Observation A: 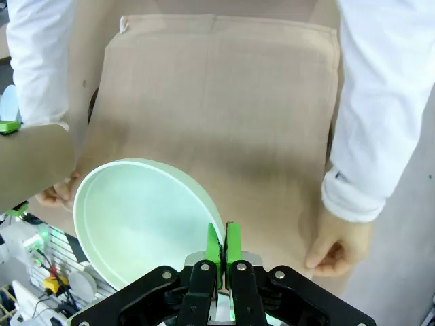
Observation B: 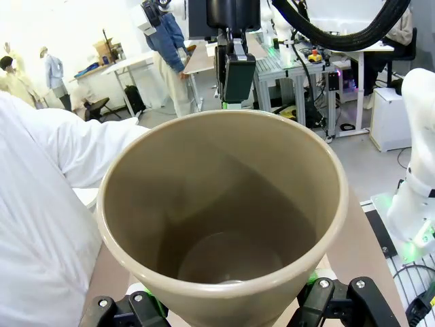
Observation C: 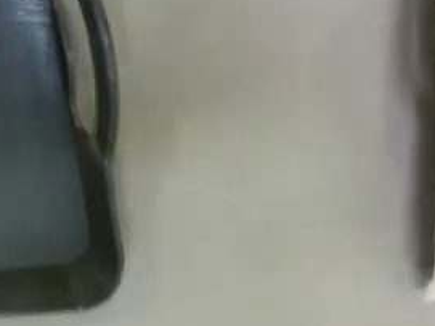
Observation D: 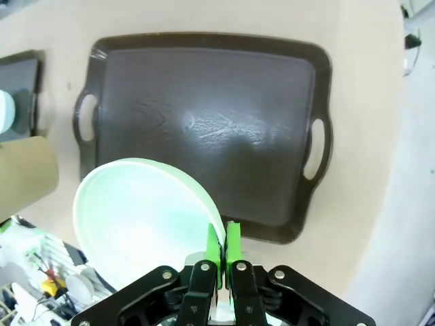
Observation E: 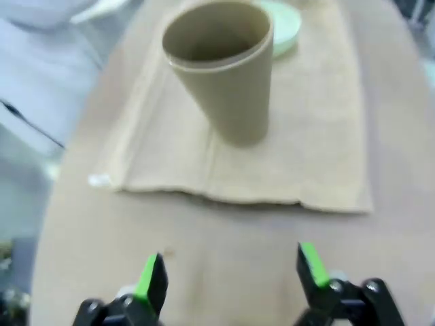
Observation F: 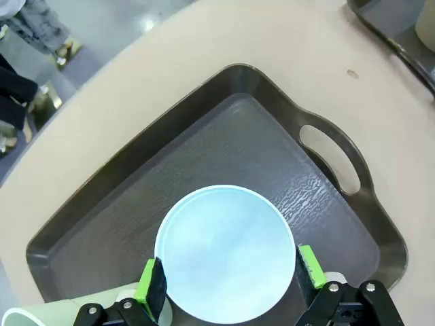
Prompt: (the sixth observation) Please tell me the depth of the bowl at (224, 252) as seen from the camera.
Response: 18.5 centimeters.

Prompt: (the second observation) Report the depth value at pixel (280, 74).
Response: 167.7 centimeters.

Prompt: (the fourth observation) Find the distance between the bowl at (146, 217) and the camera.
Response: 17.5 centimeters.

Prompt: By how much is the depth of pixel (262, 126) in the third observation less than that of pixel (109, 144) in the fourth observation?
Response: 9.5 centimeters.

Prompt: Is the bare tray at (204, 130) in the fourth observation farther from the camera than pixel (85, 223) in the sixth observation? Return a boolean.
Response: True

